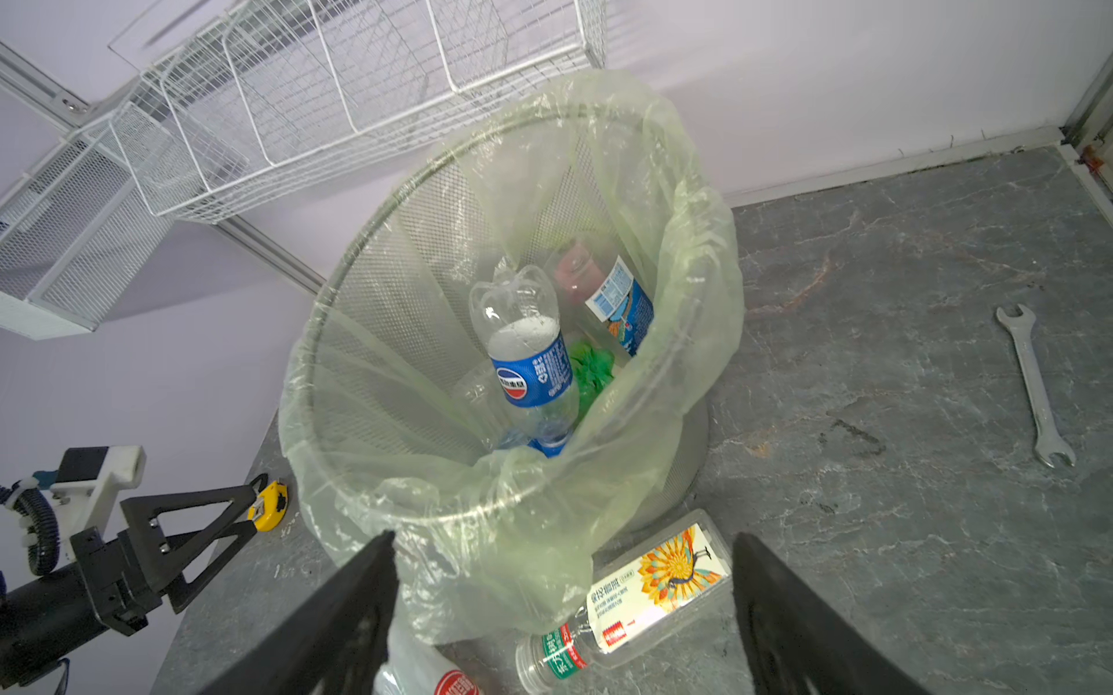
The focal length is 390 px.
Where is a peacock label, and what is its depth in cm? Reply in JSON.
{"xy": [658, 582], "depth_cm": 30.7}
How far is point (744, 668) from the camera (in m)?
0.315
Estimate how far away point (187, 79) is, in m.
0.475
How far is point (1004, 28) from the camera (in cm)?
37.6
